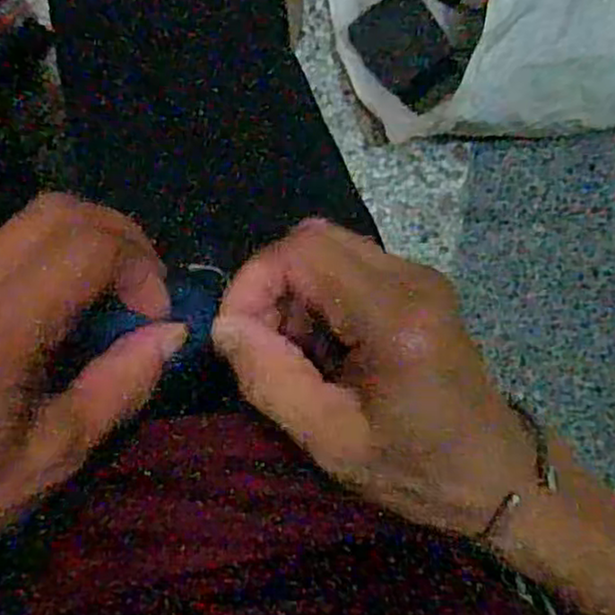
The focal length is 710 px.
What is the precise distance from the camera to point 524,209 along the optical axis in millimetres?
859

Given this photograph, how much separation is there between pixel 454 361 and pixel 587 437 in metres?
0.714

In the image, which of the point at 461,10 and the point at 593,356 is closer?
the point at 461,10

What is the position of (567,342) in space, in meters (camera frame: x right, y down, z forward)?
(0.315, 0.040, 0.888)

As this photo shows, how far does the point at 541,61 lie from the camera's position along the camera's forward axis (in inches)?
25.87

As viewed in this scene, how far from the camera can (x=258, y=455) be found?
0.929 ft

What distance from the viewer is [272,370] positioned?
0.807 ft

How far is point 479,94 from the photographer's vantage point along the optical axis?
64.9 centimetres

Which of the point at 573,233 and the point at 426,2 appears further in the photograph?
the point at 573,233

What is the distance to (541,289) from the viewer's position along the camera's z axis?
876 mm

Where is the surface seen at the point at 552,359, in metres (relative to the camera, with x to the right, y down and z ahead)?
(0.296, 0.059, 0.884)

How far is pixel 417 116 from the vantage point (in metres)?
0.784

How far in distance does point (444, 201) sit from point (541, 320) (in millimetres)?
190

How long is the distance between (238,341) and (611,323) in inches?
30.11

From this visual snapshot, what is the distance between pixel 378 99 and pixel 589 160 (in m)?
0.282

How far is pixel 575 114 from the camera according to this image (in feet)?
2.446

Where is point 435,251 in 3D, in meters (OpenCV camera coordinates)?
(0.149, -0.068, 0.838)

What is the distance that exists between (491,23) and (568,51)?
0.344 feet

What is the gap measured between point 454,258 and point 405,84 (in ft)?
0.692

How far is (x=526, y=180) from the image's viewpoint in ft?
2.806

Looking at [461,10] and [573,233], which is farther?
[573,233]
